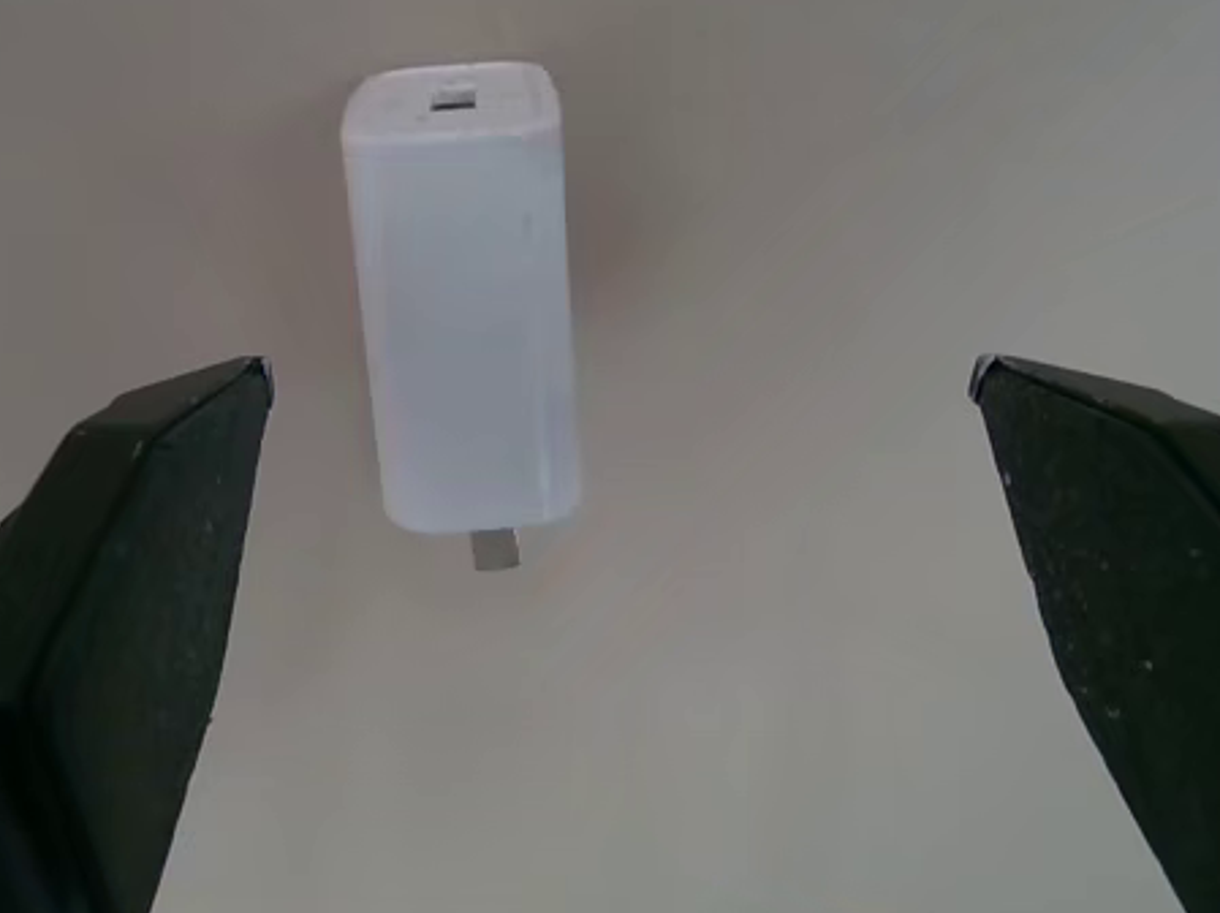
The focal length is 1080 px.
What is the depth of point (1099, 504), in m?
0.08
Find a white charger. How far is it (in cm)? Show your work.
Position in the image: (452, 148)
Edge pixels: (363, 322), (570, 310)
Apparent size = sqrt((570 - 363)^2 + (322 - 310)^2) = 207 px
Actual size ≈ 2.1 cm
Depth = focal length * actual size / apparent size = 1080 * 2.1 / 207 = 11.0 cm
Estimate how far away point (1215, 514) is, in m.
0.07
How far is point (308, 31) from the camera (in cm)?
12.3
